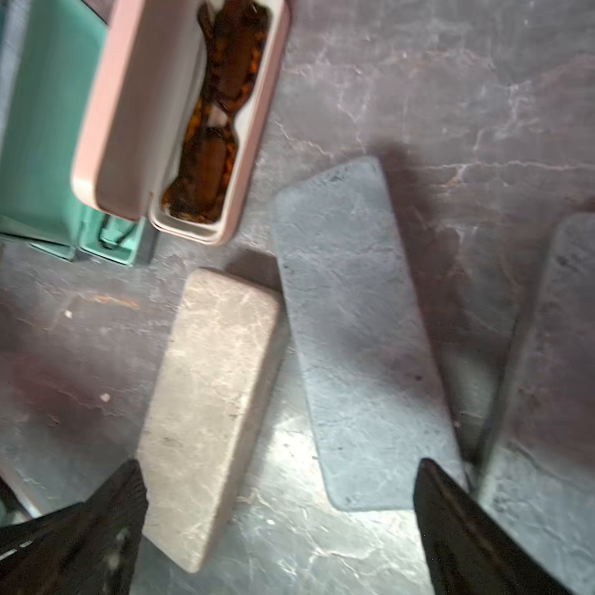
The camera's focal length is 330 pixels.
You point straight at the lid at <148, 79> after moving eight centimetres to the left and ten centimetres up.
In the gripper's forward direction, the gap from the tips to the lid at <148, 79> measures sixteen centimetres.
